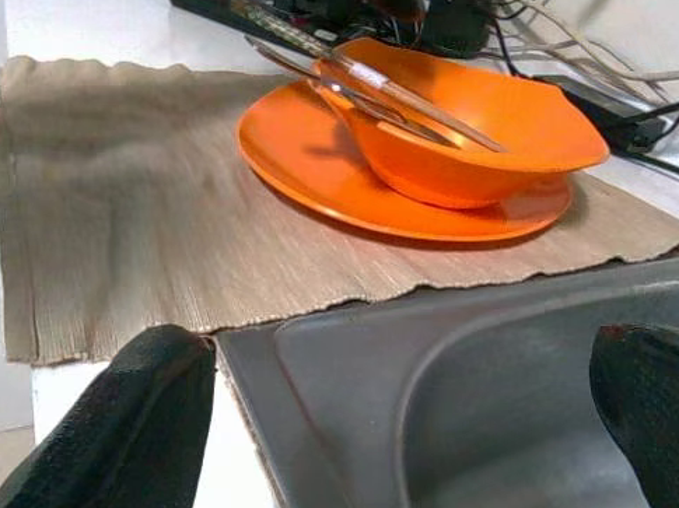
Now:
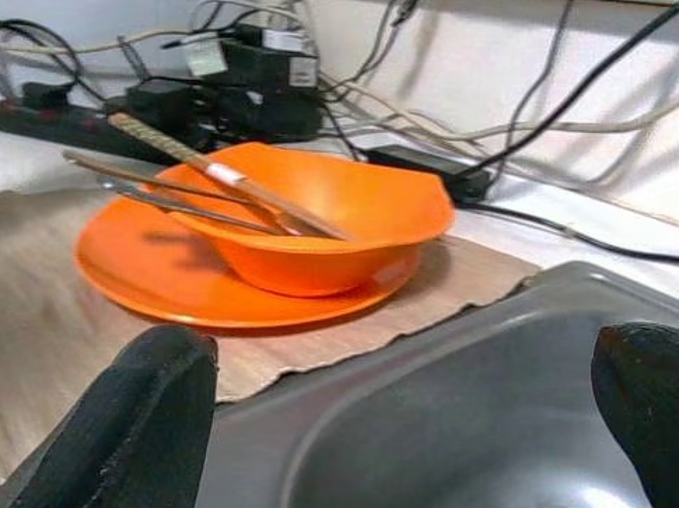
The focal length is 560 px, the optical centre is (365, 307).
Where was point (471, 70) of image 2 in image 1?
[673, 0]
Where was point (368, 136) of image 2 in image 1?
[535, 62]
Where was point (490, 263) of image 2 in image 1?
[647, 220]
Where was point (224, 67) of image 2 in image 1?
out of view
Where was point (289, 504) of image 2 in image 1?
[408, 408]
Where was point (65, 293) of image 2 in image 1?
[225, 169]
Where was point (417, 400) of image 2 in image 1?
[541, 343]
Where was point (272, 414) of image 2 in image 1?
[403, 322]
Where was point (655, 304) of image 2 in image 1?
out of view
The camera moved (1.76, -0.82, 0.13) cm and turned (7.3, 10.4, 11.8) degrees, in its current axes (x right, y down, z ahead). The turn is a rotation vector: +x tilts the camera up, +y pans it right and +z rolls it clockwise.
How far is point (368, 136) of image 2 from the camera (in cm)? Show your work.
Same point in image 1: (535, 62)
Lens distortion: small
Without the rotation = (535, 62) rotated by (-7.3, -10.4, -11.8) degrees = (382, 131)
Shift in x = 382 − 368 = 14 px
Pixels from centre = 382 − 365 = 17 px
Depth = (focal length × move right − pixels from centre × move ahead) / shift = (560 × 1.76 − 17 × 0.13) / 14 = (985.6 − 2.21) / 14 = 983.39 / 14 = 70.2 cm
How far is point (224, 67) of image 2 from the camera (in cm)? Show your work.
Same point in image 1: out of view, so can't triangulate
Estimated depth ≈ 69.8 cm
